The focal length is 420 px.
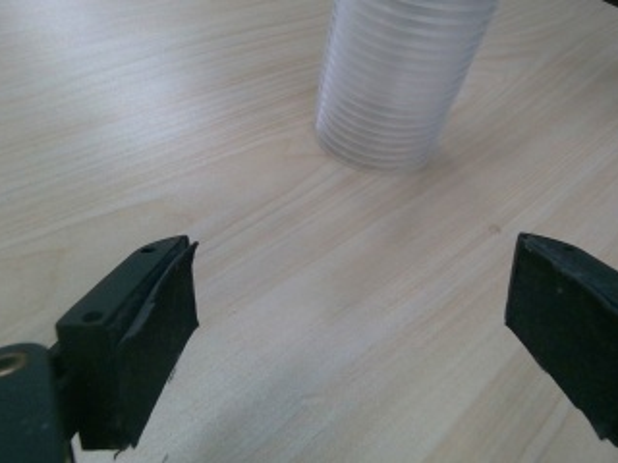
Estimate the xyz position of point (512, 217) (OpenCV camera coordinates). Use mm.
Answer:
(106, -7, 217)

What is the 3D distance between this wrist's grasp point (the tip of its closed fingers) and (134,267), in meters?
0.06

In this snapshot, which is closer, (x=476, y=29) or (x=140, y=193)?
(x=476, y=29)

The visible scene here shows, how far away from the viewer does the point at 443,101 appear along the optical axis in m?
0.20

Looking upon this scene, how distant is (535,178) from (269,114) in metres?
0.16

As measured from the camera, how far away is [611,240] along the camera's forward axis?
0.708 feet

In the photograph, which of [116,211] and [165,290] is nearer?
[165,290]

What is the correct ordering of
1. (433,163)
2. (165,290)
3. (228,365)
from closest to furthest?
1. (165,290)
2. (228,365)
3. (433,163)

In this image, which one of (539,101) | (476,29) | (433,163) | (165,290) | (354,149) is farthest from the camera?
(539,101)

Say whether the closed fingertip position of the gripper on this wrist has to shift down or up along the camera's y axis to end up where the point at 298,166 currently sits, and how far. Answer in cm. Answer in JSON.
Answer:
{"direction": "up", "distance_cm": 4.0}

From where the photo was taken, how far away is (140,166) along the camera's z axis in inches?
7.96

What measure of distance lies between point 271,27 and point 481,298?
24.3 cm

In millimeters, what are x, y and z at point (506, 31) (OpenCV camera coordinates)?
(173, -175, 363)

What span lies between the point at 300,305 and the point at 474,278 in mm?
81

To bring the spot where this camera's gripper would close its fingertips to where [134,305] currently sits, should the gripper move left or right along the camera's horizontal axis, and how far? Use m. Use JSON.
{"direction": "left", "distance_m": 0.040}

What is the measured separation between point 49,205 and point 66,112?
0.216 feet

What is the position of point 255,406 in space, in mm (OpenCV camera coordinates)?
(-18, 59, 141)

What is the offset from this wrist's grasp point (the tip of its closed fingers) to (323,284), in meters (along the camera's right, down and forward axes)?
(-0.005, 0.016, 0.062)

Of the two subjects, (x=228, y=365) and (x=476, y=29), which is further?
(x=476, y=29)

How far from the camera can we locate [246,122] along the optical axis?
0.769 feet

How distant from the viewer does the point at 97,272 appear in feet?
0.54

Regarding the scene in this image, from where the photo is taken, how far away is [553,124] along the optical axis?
0.28m

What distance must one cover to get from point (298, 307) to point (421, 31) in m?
0.12

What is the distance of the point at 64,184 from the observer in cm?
18.9

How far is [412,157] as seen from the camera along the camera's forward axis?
21.6cm

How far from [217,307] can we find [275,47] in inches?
8.03

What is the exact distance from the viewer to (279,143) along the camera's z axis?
227 millimetres
